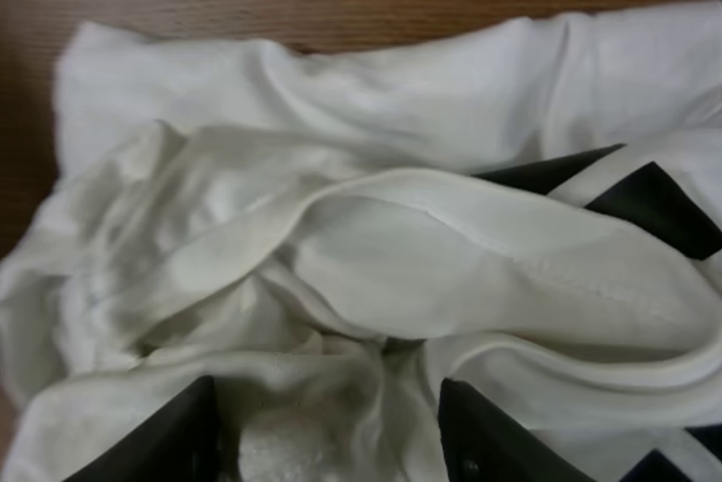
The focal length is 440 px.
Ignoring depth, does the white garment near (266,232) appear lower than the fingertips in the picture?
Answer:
No.
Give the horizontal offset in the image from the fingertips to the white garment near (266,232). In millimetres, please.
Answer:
Roughly 17mm to the left.
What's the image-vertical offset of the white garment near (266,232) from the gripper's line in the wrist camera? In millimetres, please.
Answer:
Just 29mm up.
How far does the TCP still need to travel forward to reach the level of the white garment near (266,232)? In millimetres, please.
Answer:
24mm.
